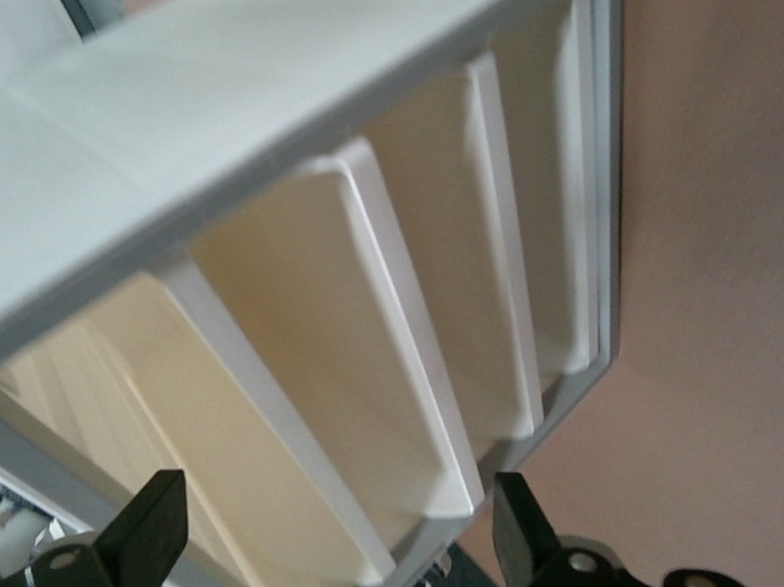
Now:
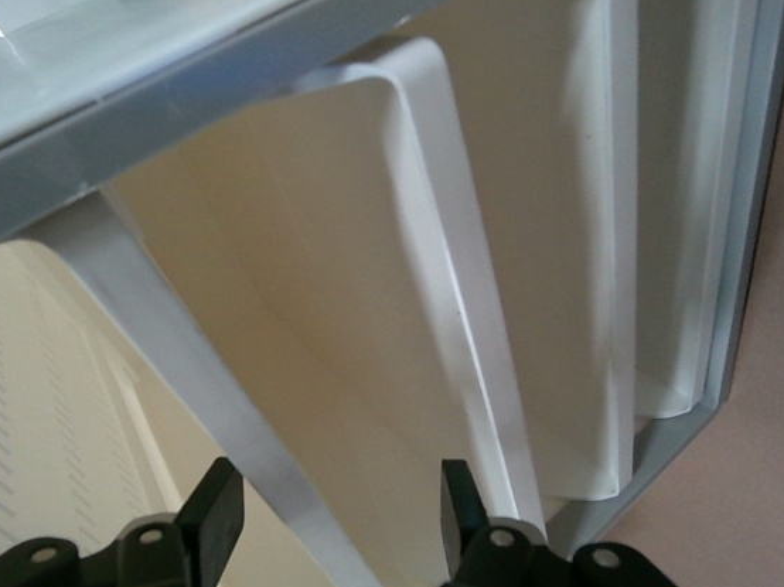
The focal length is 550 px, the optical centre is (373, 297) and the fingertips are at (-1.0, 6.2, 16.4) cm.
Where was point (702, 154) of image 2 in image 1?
[571, 176]
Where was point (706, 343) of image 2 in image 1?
[594, 315]
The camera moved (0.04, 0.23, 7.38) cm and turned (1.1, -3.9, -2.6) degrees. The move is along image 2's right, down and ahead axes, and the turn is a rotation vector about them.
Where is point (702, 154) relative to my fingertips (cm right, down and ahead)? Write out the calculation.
Match in image 1: (571, 176)
Lens distortion: small
With the camera's turn undone = (571, 176) rotated by (-1.1, 3.9, 2.6) degrees = (619, 194)
Shift in x = 619 - 702 = -83 px
Pixels from centre = 619 - 373 = 246 px
Depth = (focal length * move right - pixels from centre * move ahead) / shift = (550 * 0.04 - 246 * 7.38) / (-83) = (22 - 1815.48) / (-83) = -1793.48 / (-83) = 21.6 cm
Right of the camera = (x - centre x) * depth / focal length = (702 - 373) * 21.6 / 550 = 12.9 cm
Down from the camera = (y - centre y) * depth / focal length = (154 - 297) * 21.6 / 550 = -5.6 cm
From the fingertips = (right, down, depth) - fingertips = (12.9, -5.6, 21.6) - (-1.0, 6.2, 16.4) = (13.9, -11.8, 5.2) cm
Between the fingers? no
